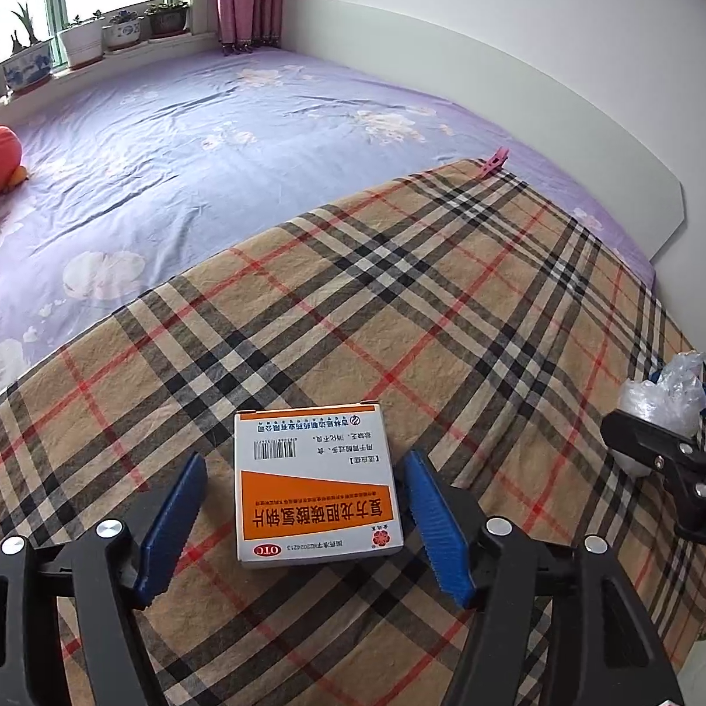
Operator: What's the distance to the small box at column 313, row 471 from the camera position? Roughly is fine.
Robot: 4 inches
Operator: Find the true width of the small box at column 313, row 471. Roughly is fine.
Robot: 2 inches
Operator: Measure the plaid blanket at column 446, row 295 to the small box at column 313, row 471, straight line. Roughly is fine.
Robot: 5 inches
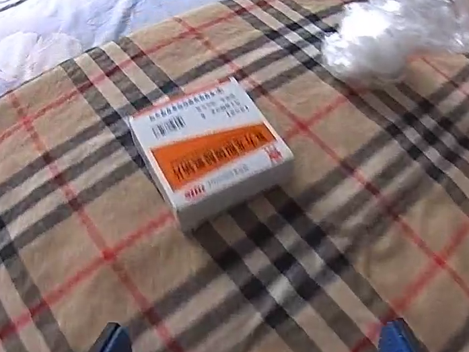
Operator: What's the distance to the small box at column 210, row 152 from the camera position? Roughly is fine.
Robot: 6 inches
